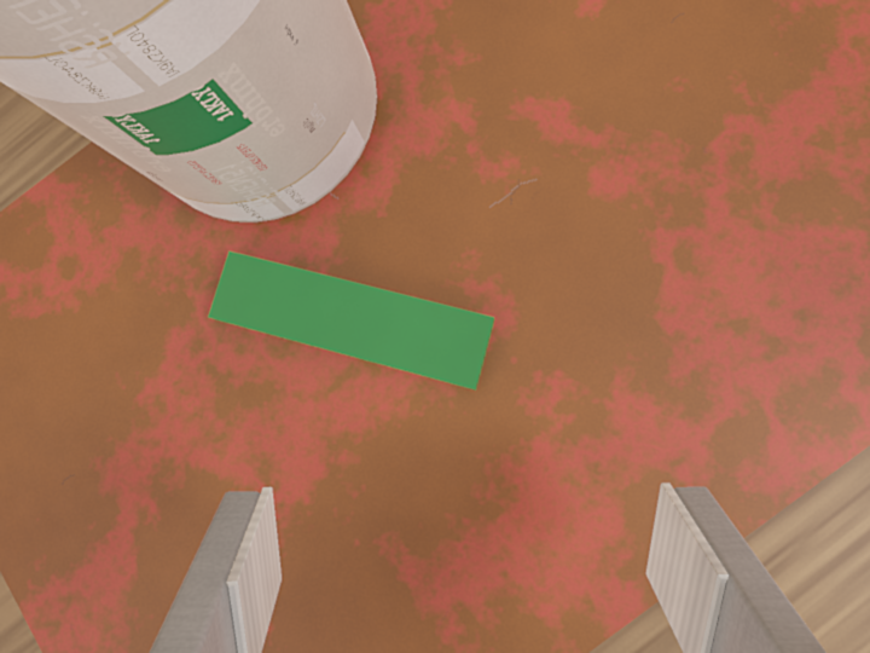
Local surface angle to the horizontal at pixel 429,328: 0°
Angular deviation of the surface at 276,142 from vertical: 0°
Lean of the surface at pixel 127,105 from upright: 0°
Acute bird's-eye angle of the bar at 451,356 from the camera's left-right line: 15°
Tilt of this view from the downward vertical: 11°
